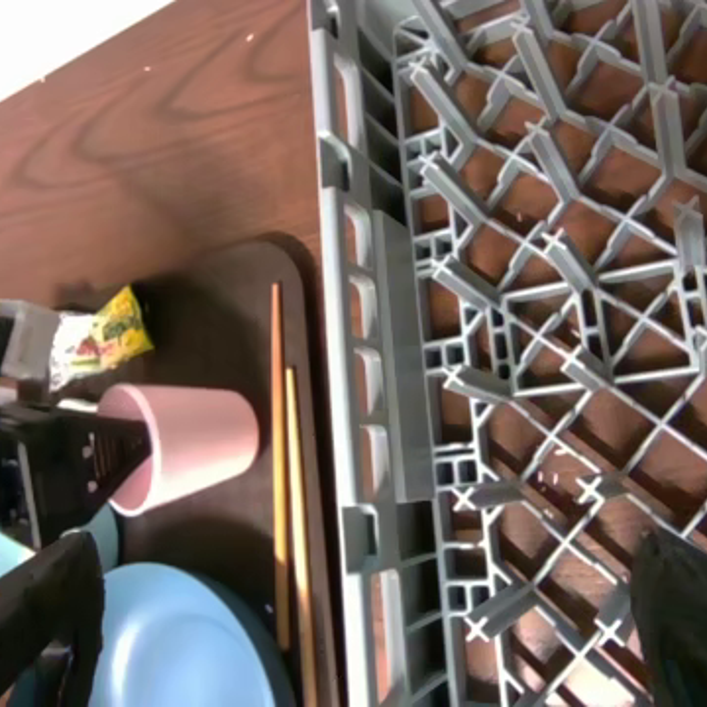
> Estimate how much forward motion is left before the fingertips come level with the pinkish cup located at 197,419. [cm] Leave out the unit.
26.8
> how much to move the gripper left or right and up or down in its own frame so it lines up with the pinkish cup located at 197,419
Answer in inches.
4.3 to the left / 5.2 down
